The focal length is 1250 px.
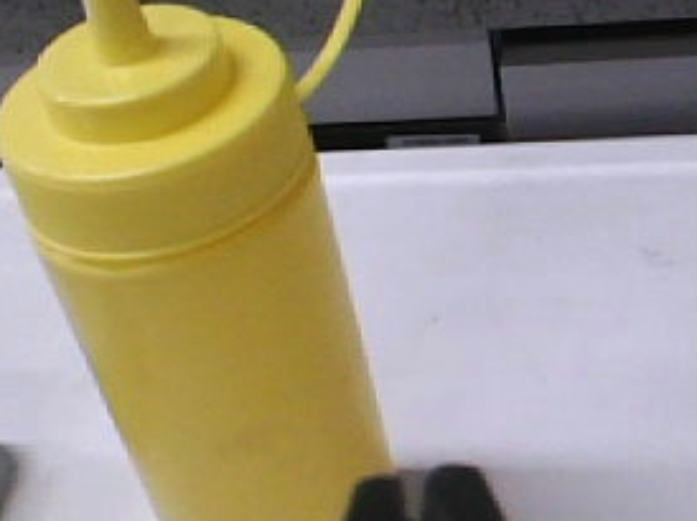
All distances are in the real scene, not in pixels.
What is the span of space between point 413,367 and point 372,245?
6.6 centimetres

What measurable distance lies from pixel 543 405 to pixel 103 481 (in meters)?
0.141

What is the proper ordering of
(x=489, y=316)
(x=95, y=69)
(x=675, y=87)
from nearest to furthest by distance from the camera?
1. (x=95, y=69)
2. (x=489, y=316)
3. (x=675, y=87)

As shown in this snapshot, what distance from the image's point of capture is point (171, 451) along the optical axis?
0.942 feet

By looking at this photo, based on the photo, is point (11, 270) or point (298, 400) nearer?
point (298, 400)

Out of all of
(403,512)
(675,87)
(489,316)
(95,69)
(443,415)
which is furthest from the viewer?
(675,87)

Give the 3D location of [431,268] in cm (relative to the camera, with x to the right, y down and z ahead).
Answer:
(3.0, 0.3, 45.1)

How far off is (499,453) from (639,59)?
7.04 inches

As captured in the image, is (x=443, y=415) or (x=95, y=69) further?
(x=443, y=415)

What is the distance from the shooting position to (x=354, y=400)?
302 millimetres

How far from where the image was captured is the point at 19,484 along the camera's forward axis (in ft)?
1.342

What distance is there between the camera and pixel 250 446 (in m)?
0.285

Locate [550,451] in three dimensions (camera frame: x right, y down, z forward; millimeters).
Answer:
(62, 58, 380)

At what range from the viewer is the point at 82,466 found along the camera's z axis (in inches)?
16.12

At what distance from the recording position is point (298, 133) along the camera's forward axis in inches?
10.13

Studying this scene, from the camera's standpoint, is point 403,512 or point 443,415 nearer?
point 403,512

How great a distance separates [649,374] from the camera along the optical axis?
0.394 metres

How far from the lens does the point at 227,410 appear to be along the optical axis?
0.902ft

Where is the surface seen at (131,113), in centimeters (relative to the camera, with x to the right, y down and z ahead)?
(-4.1, -2.8, 23.9)

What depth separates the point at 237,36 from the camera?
264 mm

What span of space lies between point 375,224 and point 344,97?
68mm

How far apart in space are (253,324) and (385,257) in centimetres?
20.0

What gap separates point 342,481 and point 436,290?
144 mm
